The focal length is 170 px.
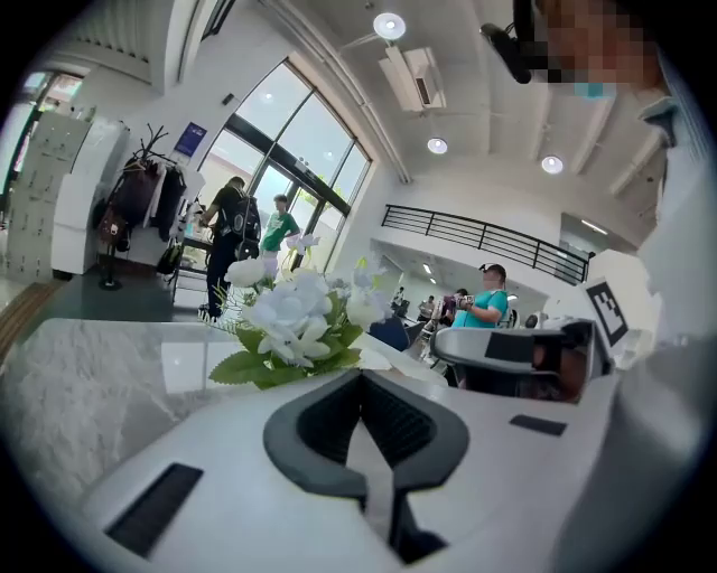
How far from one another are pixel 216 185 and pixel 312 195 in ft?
6.59

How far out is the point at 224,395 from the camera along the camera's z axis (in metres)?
0.23

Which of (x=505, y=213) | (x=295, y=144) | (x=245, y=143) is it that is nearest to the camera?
(x=245, y=143)

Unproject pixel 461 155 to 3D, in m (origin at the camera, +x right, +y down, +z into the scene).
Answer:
(3.394, -4.239, 4.142)

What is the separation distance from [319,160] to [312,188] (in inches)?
27.95

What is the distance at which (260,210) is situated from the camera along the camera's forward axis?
279.3 centimetres

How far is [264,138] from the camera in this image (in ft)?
7.18

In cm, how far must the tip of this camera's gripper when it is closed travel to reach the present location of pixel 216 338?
46.4

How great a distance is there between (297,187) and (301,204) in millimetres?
378

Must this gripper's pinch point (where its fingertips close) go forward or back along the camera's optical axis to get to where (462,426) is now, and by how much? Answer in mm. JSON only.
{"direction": "back", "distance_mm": 42}

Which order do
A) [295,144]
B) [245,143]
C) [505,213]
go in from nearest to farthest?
[245,143]
[295,144]
[505,213]

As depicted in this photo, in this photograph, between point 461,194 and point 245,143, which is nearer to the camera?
point 245,143

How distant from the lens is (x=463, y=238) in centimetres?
411.7

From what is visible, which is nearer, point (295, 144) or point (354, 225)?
point (295, 144)

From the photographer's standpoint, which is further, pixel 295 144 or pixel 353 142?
pixel 353 142

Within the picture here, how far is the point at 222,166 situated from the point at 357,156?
3.55 meters

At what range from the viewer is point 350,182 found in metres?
4.29

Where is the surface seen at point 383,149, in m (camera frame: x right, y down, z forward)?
(0.824, -4.093, 4.234)

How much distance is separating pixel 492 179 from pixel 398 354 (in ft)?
19.47

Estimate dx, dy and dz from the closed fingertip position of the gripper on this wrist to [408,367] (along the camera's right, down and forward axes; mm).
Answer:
(223, 313, 578)

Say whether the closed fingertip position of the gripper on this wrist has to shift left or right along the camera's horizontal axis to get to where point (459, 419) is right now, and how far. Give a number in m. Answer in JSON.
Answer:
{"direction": "right", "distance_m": 0.050}

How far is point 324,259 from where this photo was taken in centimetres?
454.3

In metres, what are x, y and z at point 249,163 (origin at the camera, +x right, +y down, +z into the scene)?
(-1.851, -2.109, 2.260)

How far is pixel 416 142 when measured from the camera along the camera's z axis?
4.28m

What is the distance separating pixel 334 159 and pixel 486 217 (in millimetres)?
4327

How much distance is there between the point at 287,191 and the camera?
3053 mm

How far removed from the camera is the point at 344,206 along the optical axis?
4.33m
